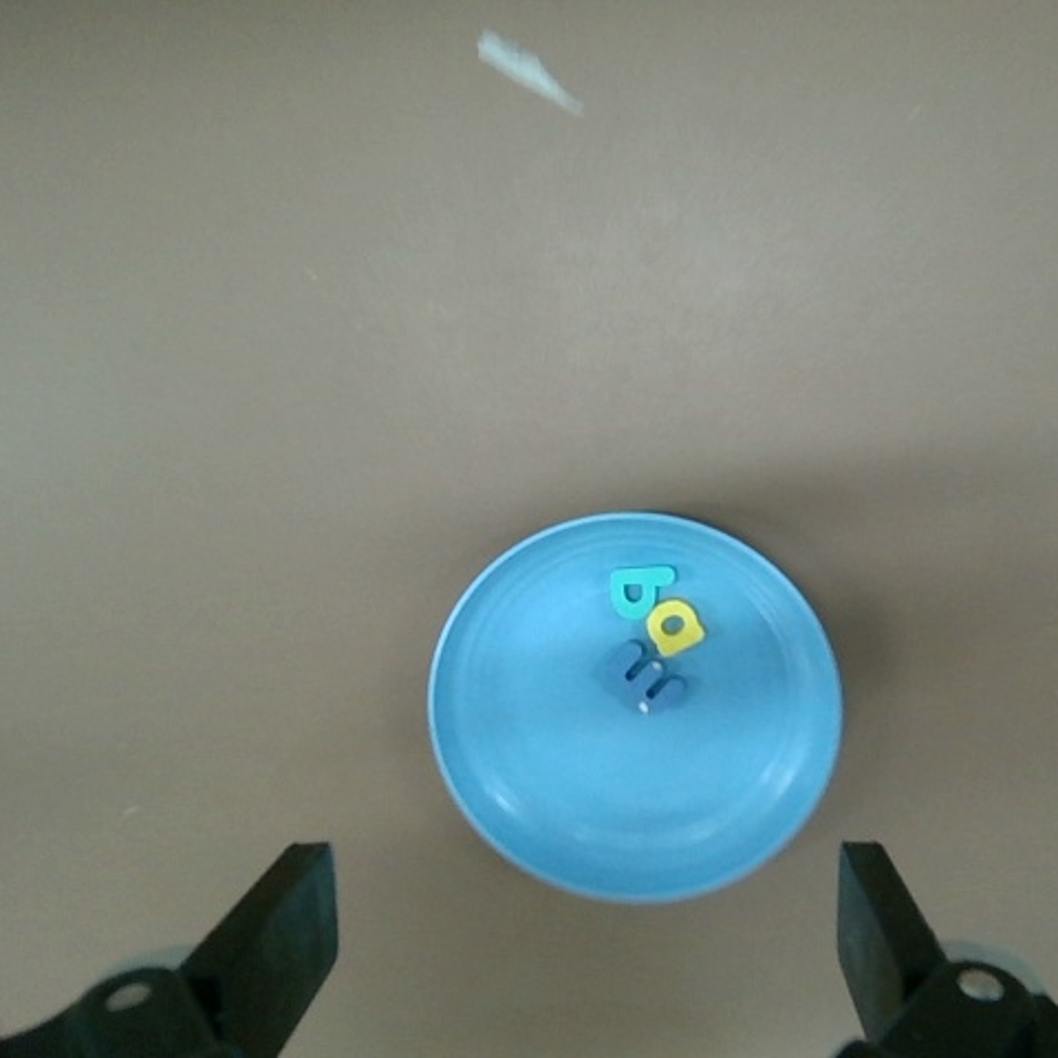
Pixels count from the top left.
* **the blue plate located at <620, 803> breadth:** 8 in
